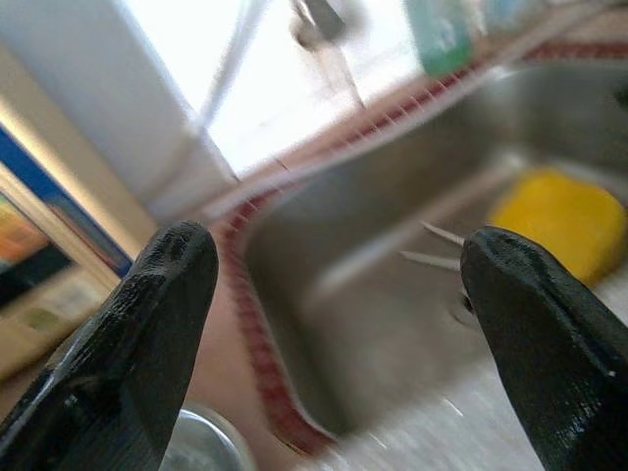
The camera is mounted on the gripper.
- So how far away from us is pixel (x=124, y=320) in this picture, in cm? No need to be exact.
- About 6 cm.
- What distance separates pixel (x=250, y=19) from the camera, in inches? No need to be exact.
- About 17 in.
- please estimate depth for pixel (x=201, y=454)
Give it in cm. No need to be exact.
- About 20 cm.
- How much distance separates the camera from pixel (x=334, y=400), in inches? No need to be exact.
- About 14 in.
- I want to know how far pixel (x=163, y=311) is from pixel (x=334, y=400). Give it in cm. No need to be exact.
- About 32 cm.
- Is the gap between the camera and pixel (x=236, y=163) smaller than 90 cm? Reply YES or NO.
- YES.
